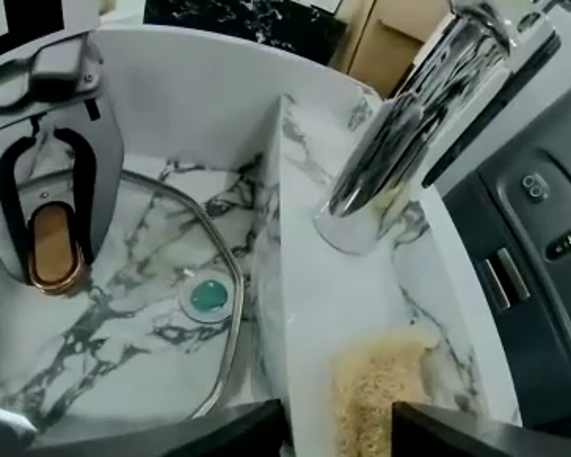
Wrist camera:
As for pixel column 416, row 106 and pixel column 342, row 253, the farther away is pixel column 342, row 253.
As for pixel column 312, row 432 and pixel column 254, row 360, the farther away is pixel column 254, row 360.
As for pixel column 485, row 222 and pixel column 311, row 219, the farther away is pixel column 485, row 222.
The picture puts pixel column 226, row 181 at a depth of 356 mm.
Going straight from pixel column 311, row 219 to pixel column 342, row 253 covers 31 mm.
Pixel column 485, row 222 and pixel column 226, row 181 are 474 mm apart.
